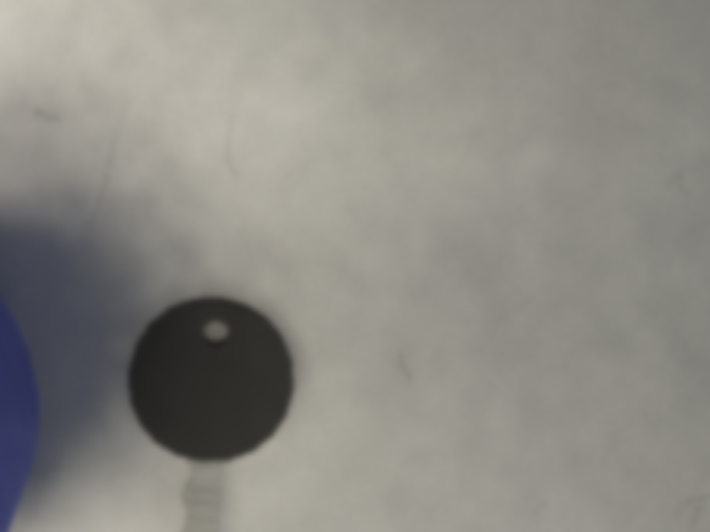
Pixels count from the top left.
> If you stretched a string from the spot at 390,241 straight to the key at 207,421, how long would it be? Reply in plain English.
About 0.04 m, straight-line.
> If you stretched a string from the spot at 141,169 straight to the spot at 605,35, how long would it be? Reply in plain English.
About 0.08 m, straight-line.
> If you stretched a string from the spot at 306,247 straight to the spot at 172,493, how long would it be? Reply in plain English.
About 0.05 m, straight-line.
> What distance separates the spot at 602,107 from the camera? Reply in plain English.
It's about 0.28 m away.
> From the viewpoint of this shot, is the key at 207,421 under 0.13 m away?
no
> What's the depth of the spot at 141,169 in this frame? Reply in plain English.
It's roughly 0.28 m from the lens.
